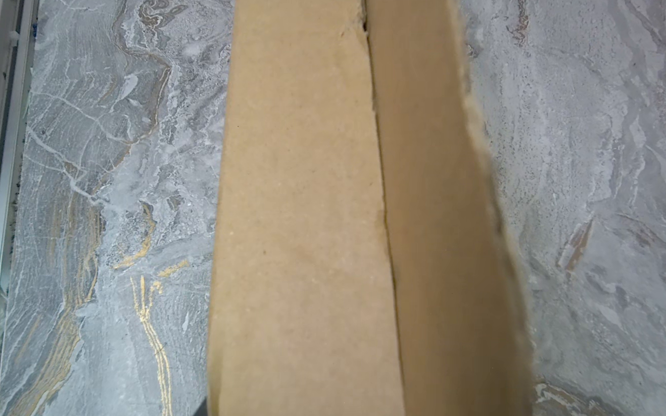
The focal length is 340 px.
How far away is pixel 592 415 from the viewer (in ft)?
0.760

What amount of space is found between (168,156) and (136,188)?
1.37 inches

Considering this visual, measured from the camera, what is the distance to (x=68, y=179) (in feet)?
0.857

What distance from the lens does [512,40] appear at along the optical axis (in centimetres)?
35.7

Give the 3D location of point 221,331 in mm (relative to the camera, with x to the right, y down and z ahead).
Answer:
(-28, 29, 81)

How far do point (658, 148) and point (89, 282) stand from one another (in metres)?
0.473

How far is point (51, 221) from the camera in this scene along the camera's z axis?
0.247 metres

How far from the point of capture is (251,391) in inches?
3.05

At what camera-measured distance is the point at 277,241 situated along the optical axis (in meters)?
0.090

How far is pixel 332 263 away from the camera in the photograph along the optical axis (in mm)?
90

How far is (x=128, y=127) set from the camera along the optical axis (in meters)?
0.284

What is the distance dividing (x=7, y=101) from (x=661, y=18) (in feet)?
2.177

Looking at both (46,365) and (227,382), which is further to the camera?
(46,365)

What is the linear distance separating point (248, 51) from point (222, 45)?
0.827 feet

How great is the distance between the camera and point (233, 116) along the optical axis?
10.2 centimetres

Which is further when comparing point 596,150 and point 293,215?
point 596,150

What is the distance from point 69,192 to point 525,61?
1.388 feet

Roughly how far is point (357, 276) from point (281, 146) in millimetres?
41

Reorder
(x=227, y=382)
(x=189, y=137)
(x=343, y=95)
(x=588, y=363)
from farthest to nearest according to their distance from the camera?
(x=189, y=137)
(x=588, y=363)
(x=343, y=95)
(x=227, y=382)

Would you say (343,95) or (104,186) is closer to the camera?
(343,95)

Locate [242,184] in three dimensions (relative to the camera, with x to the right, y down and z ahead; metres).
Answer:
(-0.026, -0.006, 0.095)

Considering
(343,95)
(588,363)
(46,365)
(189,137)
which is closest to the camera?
(343,95)

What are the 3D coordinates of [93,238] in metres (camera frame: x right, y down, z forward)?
(-0.183, 0.022, 0.245)
